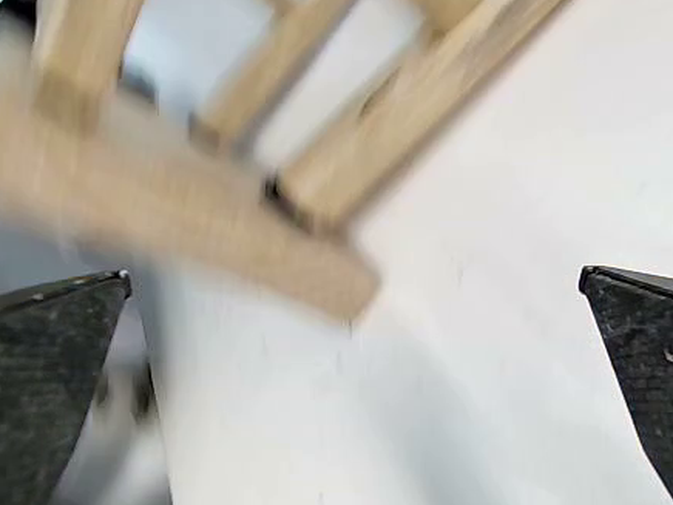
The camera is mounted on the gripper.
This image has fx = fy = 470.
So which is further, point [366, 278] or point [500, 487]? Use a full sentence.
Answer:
Seen from the camera, of point [366, 278] and point [500, 487] the further one is point [366, 278].
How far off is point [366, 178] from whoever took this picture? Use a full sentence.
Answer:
Point [366, 178] lies at roughly 21.2 cm from the camera.
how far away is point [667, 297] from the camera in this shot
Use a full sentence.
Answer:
The distance from the camera to point [667, 297] is 7.0 cm.
